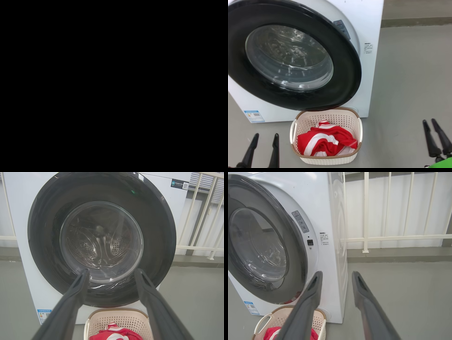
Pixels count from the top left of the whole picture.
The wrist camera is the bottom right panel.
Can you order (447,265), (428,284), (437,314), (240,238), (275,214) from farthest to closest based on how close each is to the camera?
(447,265)
(428,284)
(437,314)
(240,238)
(275,214)

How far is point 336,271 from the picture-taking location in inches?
18.56

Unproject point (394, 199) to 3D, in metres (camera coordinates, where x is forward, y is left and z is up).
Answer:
(1.238, -0.557, 0.574)

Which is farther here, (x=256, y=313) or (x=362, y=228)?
(x=362, y=228)

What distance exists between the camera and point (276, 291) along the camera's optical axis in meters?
0.51

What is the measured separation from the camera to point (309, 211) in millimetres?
394

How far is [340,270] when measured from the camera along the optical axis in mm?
549

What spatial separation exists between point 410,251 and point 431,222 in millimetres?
367

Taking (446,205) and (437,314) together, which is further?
(446,205)

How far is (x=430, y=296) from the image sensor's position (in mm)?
762

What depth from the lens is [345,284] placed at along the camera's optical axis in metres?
0.78

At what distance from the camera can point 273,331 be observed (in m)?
0.46

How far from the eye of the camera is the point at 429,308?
0.68 m

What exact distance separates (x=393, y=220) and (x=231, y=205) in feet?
4.44

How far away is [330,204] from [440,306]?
2.787 feet

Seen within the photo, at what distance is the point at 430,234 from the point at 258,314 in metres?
1.73

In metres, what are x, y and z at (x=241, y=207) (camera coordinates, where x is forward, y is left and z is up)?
(0.406, 0.367, 0.179)

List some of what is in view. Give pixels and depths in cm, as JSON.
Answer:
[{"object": "latch socket", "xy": [310, 241], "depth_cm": 45.3}]
